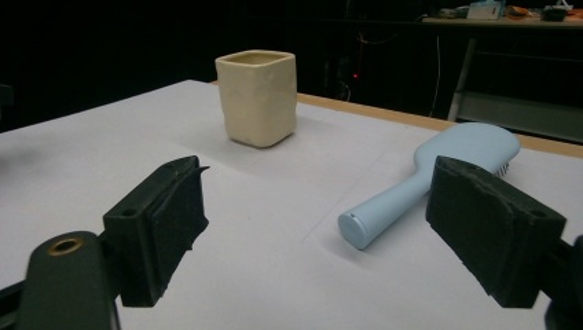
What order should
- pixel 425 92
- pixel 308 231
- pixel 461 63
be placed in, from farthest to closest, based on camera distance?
pixel 425 92
pixel 461 63
pixel 308 231

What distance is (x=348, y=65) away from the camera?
192.6 centimetres

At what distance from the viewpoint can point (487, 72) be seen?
1.460 m

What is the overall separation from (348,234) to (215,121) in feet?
1.047

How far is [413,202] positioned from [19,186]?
0.414 metres

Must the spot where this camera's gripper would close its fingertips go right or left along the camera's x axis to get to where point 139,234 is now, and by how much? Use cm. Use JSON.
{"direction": "left", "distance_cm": 4.2}

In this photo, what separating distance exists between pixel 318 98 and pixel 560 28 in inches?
33.81

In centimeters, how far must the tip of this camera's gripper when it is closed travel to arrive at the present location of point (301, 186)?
20.2

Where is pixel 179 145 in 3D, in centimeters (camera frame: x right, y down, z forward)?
(-15.1, -2.9, 40.7)

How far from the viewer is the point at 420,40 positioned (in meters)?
1.540

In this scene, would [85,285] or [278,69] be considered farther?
[278,69]

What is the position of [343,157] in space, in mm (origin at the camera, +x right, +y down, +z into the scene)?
(65, -10, 365)

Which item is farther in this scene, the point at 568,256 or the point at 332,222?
the point at 332,222

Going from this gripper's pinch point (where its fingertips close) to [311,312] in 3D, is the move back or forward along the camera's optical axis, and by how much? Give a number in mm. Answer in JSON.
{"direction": "forward", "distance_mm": 79}

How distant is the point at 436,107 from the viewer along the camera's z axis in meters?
1.627

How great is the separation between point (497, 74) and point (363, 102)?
715 millimetres

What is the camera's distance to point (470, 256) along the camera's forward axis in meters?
0.083

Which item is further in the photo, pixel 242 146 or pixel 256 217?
pixel 242 146

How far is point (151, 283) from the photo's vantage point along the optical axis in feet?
0.232

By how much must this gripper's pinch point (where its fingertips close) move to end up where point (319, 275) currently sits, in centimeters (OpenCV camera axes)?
(1.2, 7.2, 10.4)

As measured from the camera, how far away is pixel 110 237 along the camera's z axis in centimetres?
6.7

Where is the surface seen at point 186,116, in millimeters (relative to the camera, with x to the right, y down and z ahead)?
(-175, -84, 502)

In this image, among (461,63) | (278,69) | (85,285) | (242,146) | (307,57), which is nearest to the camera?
(85,285)

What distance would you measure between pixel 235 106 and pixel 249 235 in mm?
178

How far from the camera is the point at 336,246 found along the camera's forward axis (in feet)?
0.785

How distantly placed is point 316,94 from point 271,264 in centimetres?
176.7

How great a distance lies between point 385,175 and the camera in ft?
1.073
